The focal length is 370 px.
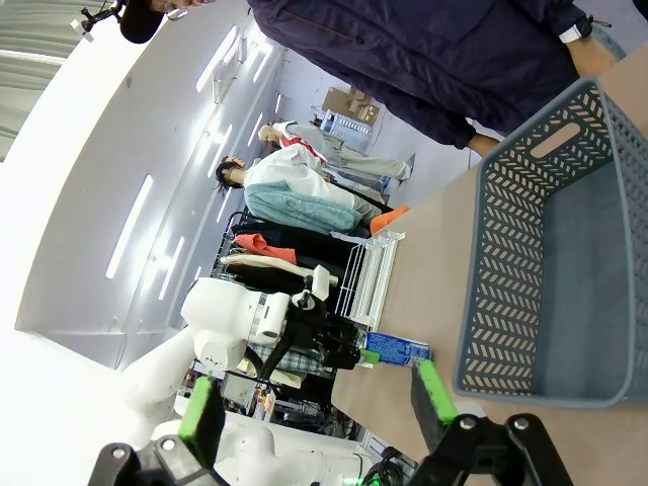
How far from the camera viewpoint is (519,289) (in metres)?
0.420

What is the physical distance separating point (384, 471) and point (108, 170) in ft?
8.831

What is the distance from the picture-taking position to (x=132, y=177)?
2803 millimetres

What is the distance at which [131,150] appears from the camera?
2.646m

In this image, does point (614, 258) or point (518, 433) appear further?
point (614, 258)

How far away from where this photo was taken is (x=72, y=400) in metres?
1.381

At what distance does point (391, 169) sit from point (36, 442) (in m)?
3.435

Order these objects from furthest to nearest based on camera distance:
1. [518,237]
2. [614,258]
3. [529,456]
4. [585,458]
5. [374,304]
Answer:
[374,304] > [518,237] > [614,258] > [585,458] > [529,456]

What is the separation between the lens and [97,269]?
8.751 feet

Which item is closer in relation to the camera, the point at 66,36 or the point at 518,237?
the point at 518,237

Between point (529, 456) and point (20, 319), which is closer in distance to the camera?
point (529, 456)

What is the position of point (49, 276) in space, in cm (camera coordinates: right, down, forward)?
(-191.4, 18.5, 203.4)

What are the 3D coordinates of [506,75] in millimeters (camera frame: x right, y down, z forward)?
(342, -328, 575)

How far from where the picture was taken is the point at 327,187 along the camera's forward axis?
7.448ft

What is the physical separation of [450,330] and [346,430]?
2.766 metres

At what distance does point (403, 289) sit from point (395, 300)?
4.1cm

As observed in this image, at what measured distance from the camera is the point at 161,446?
0.277ft

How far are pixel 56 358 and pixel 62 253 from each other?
2.820ft

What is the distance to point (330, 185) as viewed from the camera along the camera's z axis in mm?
2292

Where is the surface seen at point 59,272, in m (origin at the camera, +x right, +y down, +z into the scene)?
(-1.910, 0.163, 2.149)

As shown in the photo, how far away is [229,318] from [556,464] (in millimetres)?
583

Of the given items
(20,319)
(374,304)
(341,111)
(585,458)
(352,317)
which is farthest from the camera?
(341,111)

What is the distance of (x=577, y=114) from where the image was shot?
1.060ft
